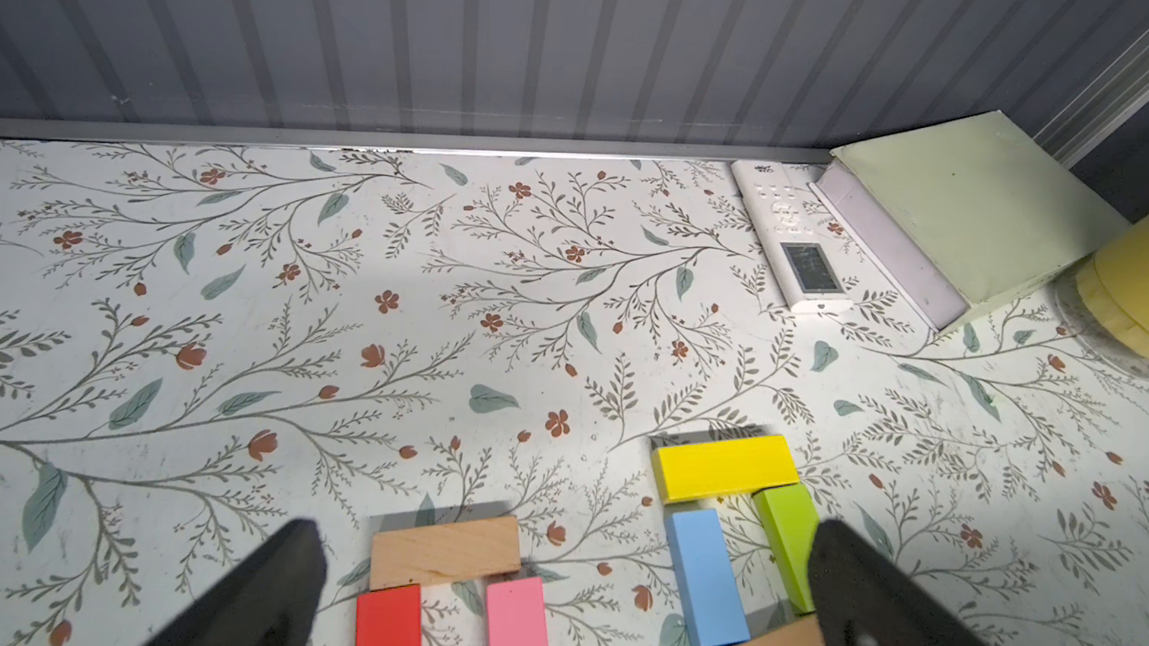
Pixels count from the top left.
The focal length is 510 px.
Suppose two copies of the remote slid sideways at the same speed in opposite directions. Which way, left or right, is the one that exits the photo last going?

Left.

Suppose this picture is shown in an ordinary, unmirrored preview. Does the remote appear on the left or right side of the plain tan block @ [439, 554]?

Right.

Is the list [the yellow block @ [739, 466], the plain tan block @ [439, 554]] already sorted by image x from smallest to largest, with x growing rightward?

No.

